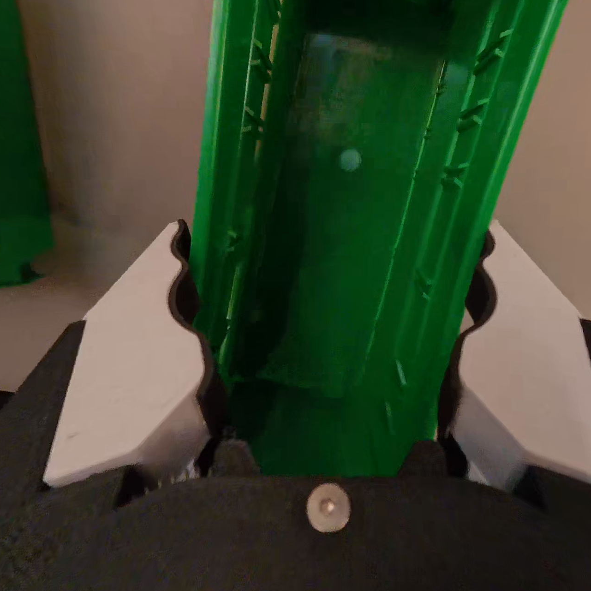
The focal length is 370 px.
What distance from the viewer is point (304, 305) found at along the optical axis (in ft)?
0.763

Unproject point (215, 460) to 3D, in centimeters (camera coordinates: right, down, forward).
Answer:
(-1.2, 2.5, 6.3)

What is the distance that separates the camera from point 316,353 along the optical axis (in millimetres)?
241

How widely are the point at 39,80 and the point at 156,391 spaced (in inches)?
13.74

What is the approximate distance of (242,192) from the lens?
0.150 m

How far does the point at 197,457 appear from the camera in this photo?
7.8 cm

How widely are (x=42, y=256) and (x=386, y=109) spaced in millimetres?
331

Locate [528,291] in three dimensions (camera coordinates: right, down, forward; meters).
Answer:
(0.059, -0.001, 0.088)

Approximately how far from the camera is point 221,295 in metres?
0.157

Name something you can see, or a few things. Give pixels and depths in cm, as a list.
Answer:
- pale table [121,47]: 28.8 cm
- long green bin [370,104]: 19.0 cm

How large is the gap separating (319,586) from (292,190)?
0.619 ft

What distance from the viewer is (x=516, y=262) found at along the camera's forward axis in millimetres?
98

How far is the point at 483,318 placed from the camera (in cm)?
9.4

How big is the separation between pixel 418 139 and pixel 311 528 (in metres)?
0.193

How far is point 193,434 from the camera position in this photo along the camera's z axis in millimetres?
75
